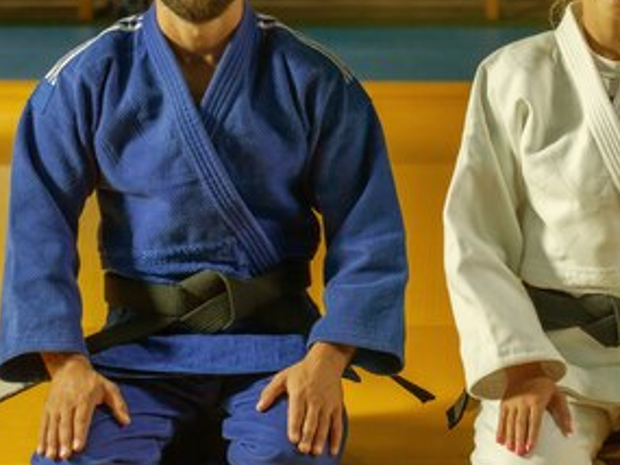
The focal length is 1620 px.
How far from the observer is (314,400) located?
2844mm

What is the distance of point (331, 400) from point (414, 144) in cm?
317

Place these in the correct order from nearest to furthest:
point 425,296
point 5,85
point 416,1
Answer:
point 425,296
point 5,85
point 416,1

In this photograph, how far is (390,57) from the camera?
8.50m

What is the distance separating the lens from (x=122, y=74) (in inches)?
120

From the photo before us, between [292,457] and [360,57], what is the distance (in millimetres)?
5828

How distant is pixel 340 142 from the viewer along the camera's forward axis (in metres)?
3.02

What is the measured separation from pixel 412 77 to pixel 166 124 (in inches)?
200

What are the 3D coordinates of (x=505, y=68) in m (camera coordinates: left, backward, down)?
(-0.36, -2.98, -0.30)

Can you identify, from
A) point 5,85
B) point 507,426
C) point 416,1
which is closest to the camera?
point 507,426

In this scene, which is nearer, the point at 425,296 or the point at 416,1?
the point at 425,296

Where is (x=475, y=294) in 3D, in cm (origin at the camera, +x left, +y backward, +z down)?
(-29, -285, 11)

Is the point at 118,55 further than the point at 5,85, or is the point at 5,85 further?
the point at 5,85

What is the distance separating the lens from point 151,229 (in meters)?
3.04

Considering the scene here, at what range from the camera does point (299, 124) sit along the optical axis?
3017 millimetres

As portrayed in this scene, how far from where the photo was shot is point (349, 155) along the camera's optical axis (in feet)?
9.93

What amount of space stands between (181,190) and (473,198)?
21.2 inches

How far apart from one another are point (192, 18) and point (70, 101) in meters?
0.29

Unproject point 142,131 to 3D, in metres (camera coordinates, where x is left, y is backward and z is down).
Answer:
(0.31, -3.01, -0.19)

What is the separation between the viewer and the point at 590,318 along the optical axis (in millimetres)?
2954

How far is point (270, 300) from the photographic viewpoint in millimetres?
3066

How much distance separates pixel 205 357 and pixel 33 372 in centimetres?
31

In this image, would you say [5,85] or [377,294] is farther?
[5,85]
